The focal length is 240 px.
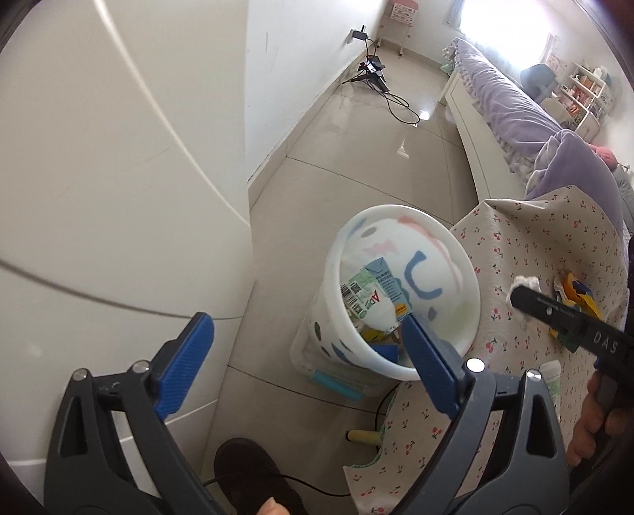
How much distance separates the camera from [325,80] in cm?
81.3

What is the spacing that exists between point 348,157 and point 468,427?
32.05 inches

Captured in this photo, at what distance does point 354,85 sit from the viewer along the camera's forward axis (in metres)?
1.11

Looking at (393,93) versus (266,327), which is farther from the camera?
(393,93)

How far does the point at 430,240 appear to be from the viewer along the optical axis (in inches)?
11.01

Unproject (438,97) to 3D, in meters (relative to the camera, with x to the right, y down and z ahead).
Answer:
(0.953, -1.102, 1.330)

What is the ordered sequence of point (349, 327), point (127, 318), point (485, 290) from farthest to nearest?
1. point (485, 290)
2. point (349, 327)
3. point (127, 318)

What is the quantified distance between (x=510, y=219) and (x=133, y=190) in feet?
1.47

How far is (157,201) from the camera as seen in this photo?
0.11 m

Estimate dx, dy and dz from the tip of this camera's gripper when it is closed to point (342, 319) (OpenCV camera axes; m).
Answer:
(0.029, 0.022, 0.061)

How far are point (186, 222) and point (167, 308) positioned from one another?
0.205 feet

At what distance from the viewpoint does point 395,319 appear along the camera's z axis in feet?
0.92

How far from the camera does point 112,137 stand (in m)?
0.06

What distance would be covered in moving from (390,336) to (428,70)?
2.72 m

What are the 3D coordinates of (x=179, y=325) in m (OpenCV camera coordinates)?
(-0.104, 0.063, 0.174)

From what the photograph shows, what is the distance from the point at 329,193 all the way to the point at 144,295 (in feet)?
2.00

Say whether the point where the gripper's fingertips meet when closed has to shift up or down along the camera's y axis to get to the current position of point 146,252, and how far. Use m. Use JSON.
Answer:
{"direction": "up", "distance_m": 0.033}

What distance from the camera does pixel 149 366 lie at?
0.211ft

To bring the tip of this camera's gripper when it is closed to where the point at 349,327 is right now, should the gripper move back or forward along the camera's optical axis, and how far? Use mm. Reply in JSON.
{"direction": "forward", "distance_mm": 58}

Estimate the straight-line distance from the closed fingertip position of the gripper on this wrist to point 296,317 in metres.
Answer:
0.38

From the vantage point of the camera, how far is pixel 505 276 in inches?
9.09

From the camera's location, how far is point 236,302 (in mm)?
384

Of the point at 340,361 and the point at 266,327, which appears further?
the point at 266,327

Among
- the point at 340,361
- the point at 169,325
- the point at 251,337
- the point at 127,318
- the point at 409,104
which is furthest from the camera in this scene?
the point at 409,104

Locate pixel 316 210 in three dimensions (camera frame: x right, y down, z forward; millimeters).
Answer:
(25, -103, 637)

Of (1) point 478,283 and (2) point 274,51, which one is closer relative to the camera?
(1) point 478,283

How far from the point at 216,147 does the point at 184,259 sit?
0.09m
